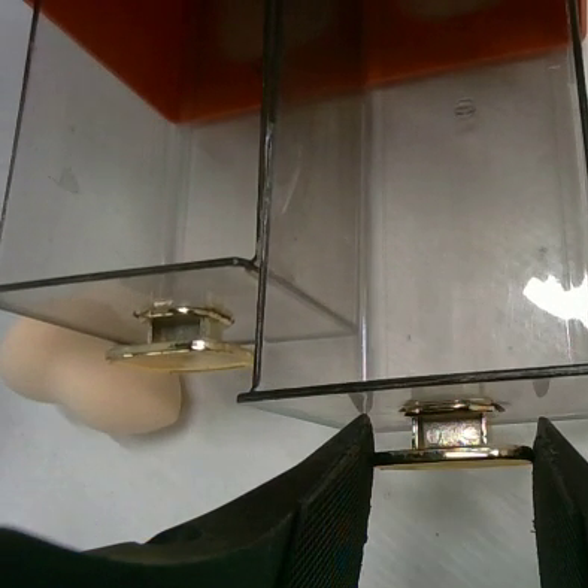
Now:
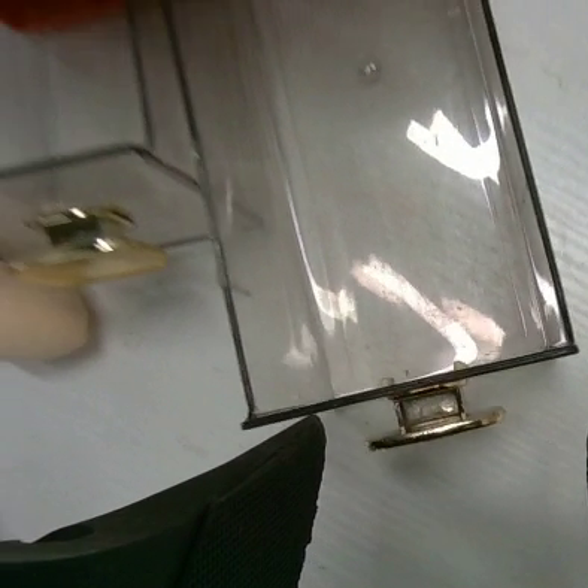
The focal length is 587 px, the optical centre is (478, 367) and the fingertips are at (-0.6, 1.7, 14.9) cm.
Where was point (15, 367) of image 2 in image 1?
[108, 437]
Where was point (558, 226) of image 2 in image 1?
out of view
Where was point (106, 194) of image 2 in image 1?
[213, 296]
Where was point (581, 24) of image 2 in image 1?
out of view
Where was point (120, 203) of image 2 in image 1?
[223, 304]
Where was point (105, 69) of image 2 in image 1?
[241, 166]
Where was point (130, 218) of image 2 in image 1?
[230, 317]
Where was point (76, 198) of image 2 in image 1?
[186, 298]
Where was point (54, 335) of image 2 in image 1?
[148, 411]
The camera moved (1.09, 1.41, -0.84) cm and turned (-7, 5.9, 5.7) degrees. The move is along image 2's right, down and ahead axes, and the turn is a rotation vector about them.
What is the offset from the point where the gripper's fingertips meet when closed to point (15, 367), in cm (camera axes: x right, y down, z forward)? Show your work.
In image 1: (108, 437)
Lens distortion: small
With the camera's turn undone = (108, 437) rotated by (7, -5.9, -5.7) degrees = (28, 409)
Disparity in y = 409 - 367 = 42 px
Pixels from centre = 409 - 367 = 42 px
Depth = (focal length · move down - pixels from centre · move ahead) / disparity = (587 · 1.41 - 42 · (-0.84)) / 42 = (827.67 - (-35.28)) / 42 = 862.95 / 42 = 20.5 cm
Right of the camera ≈ -16.4 cm
Down from the camera ≈ 0.0 cm
From the fingertips = (right, down, depth) - fingertips = (-16.4, 0.0, 20.5) - (-0.6, 1.7, 14.9) = (-15.8, -1.7, 5.6) cm
Between the fingers? no
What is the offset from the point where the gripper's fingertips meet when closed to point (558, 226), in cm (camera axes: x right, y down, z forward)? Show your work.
In image 1: out of view, so can't triangulate
Depth ≈ 19.5 cm
Right of the camera = (x - centre x) · depth / focal length = (558 - 478) · 19.5 / 587 = 2.7 cm
Down from the camera = (y - centre y) · depth / focal length = (226 - 367) · 19.5 / 587 = -4.7 cm
From the fingertips = (right, down, depth) - fingertips = (2.7, -4.7, 19.5) - (-0.6, 1.7, 14.9) = (3.3, -6.4, 4.6) cm
Between the fingers? no
